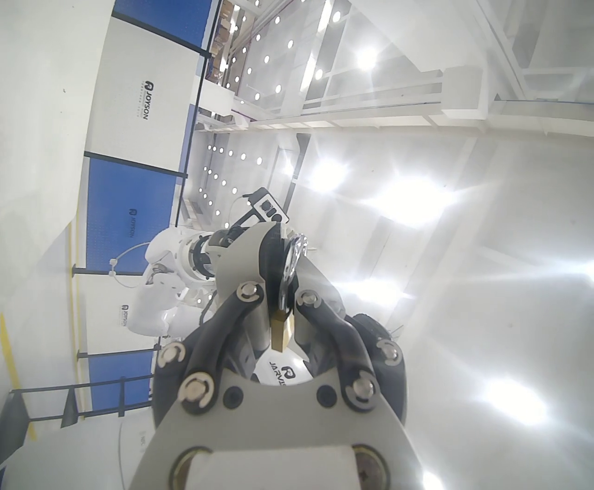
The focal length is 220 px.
Prompt: I want to know how far point column 132, row 255 is from the camera. Use centimeters.
Response: Roughly 306 cm.

Prompt: How distant is point column 471, row 385 from point column 114, row 36, in centimeters?
Response: About 580 cm apart.

Prompt: From the camera's point of view, which is nearer: point column 115, row 314 or point column 356, row 148?
Response: Point column 115, row 314.

Prompt: I need the actual distance from point column 132, row 255 to point column 501, row 423, not the on-screen one. Use centimeters.
Response: Straight line: 515 cm.

Prompt: Could you work out the distance between point column 115, row 314 and point column 356, row 148, in centimeters?
Response: About 594 cm, straight-line.

Prompt: What's the range from the camera to point column 114, row 36, in centimeters?
Response: Looks like 204 cm.

Prompt: Please tell me the depth of point column 437, row 117 as seen from the camera. Use centimeters.
Response: Roughly 409 cm.

